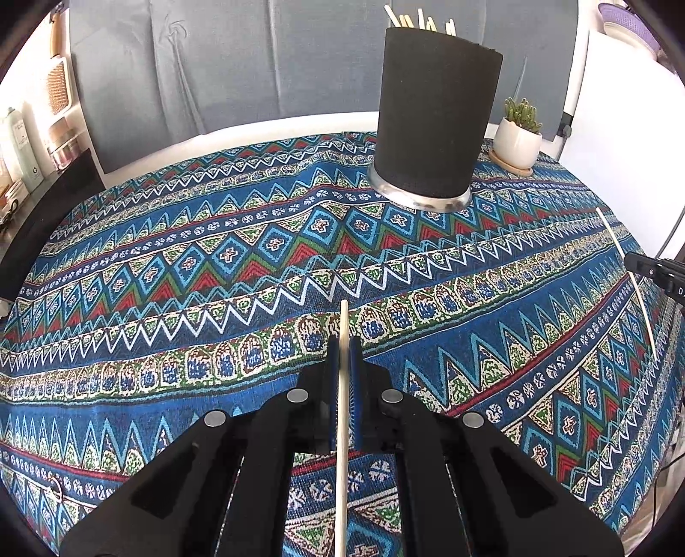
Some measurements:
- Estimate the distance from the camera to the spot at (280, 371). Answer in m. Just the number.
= 0.137
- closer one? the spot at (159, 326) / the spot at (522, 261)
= spot at (159, 326)
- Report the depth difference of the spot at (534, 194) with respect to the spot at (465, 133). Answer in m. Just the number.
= 0.100
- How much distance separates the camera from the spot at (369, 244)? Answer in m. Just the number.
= 0.203
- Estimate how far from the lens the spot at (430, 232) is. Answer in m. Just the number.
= 0.214
